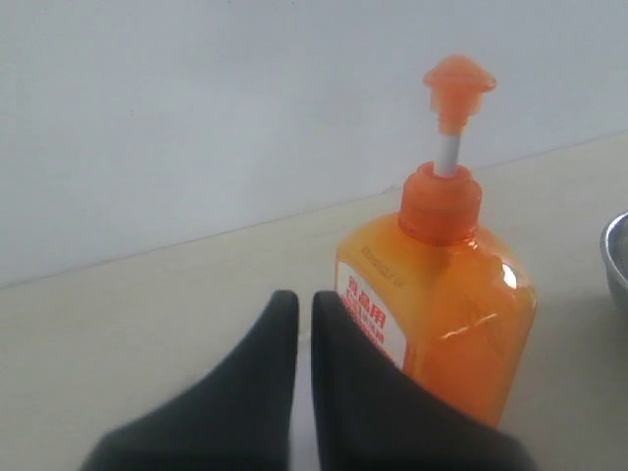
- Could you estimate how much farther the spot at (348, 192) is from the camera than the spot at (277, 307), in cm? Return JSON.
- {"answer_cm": 55.0}
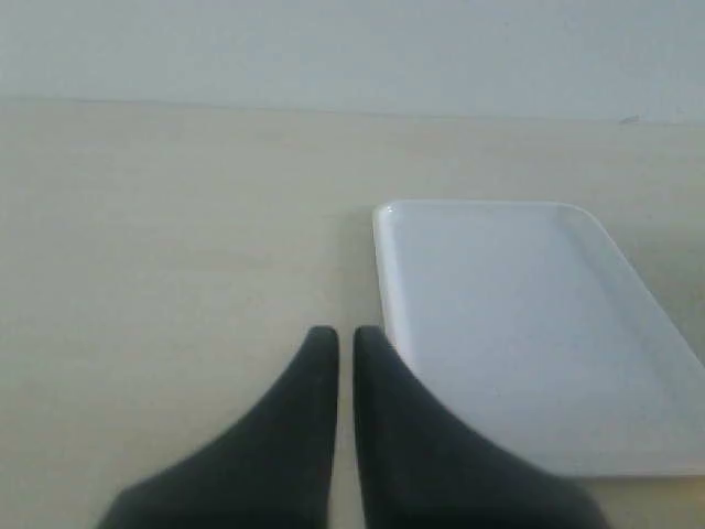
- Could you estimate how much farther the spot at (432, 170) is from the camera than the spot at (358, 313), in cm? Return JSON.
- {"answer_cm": 17.6}
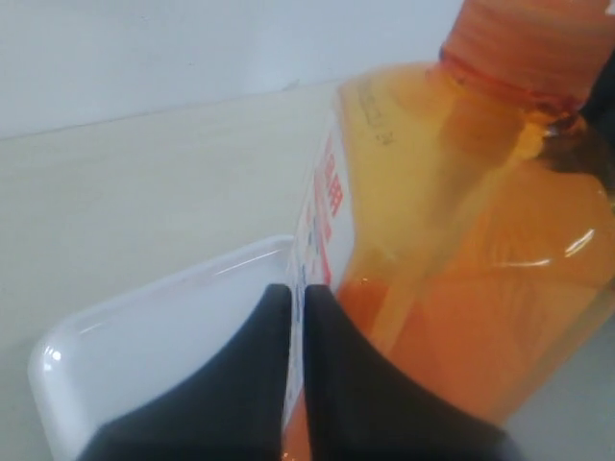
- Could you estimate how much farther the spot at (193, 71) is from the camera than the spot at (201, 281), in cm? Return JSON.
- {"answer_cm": 15.8}
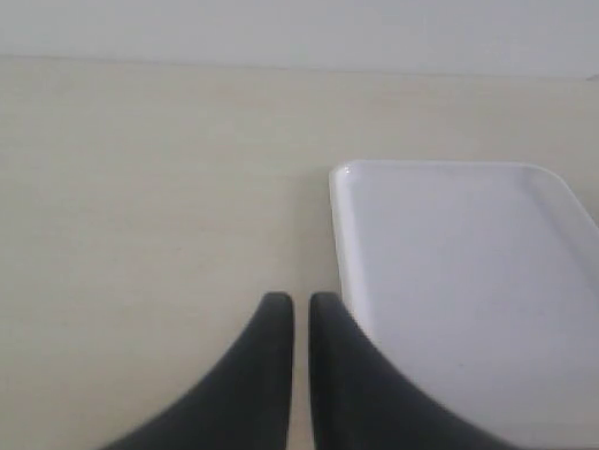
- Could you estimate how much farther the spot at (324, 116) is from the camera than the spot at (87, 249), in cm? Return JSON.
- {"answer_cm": 17.0}
